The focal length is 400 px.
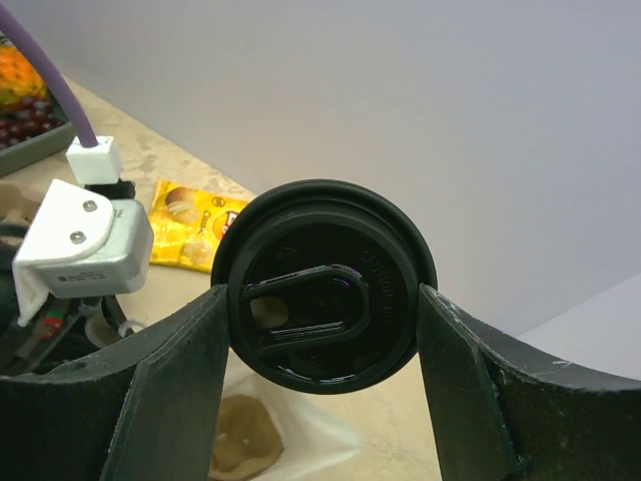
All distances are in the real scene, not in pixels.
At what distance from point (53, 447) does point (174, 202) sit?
674 millimetres

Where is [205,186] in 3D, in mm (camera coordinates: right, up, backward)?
(-236, 115, -757)

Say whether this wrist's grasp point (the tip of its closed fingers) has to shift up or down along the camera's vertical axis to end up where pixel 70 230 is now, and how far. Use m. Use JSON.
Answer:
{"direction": "up", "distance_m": 0.025}

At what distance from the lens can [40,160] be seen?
667 mm

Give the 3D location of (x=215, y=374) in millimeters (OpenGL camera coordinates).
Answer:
(-35, -40, -122)

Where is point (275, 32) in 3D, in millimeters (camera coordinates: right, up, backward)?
(-74, 302, -551)

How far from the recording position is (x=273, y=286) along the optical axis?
0.143 metres

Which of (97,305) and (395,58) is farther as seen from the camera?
(395,58)

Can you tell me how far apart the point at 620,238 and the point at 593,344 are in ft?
0.502

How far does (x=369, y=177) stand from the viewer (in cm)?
65.1

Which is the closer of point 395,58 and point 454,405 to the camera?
point 454,405

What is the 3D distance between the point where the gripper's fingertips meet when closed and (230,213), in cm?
59.4

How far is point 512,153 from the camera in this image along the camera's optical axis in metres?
0.527

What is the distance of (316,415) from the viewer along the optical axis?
0.593m

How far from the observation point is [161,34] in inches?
24.91

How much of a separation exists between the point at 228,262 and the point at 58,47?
864 mm

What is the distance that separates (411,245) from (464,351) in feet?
0.185

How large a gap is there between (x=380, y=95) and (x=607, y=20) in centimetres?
26.2

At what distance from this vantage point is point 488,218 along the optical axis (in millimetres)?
607

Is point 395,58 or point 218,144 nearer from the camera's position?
point 395,58

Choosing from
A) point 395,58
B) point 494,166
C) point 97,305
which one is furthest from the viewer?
point 494,166

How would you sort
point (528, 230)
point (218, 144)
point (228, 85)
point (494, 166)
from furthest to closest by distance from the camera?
point (218, 144)
point (228, 85)
point (528, 230)
point (494, 166)

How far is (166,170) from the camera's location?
747 mm

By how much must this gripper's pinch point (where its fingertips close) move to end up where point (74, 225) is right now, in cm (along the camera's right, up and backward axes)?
(-11.1, 2.7, -2.3)

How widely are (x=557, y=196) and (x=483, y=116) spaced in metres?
0.154

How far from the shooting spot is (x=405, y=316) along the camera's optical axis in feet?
0.471

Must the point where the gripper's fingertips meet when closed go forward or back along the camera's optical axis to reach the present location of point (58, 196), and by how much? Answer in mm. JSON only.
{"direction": "forward", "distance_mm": 31}
